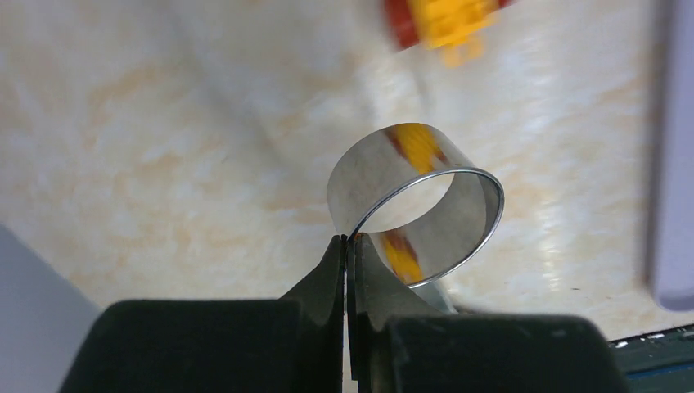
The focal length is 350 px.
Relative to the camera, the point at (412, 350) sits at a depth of 0.035 m.
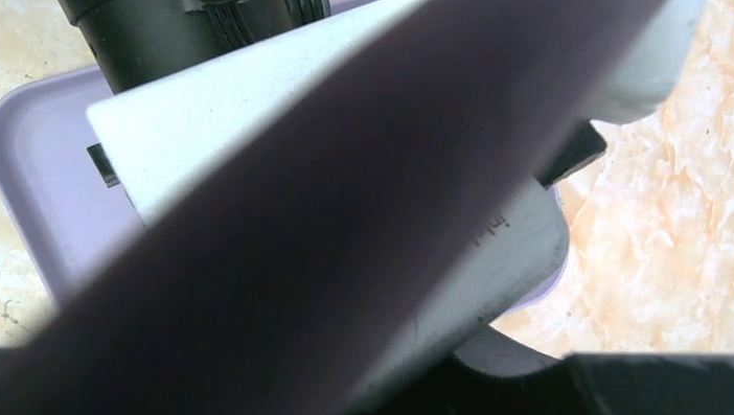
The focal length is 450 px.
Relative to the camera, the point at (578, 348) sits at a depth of 0.350 m.
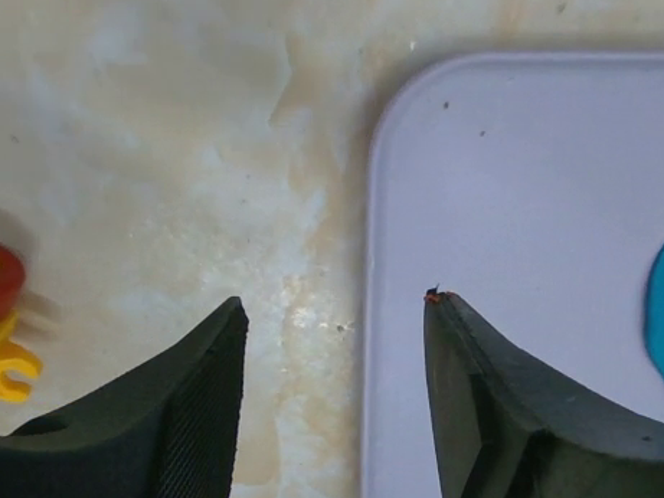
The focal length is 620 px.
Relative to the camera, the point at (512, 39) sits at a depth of 0.188 m.
